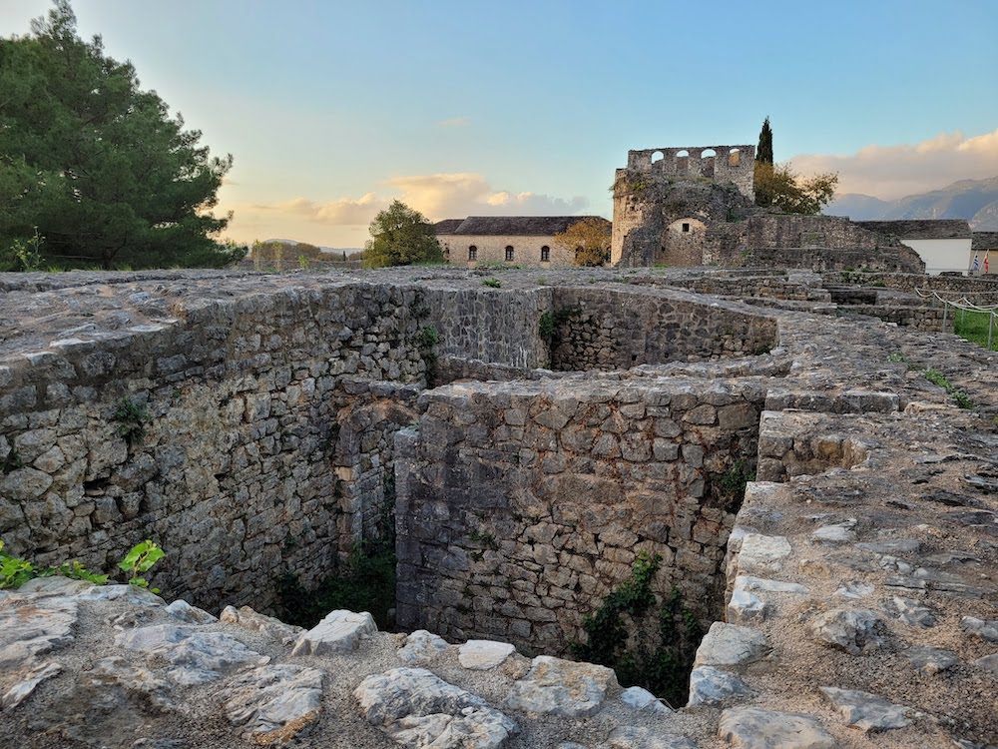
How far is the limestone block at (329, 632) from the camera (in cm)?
237.1
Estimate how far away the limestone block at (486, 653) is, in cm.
230.5
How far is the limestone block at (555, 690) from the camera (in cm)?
209.6
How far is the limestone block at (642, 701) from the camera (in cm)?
204.7
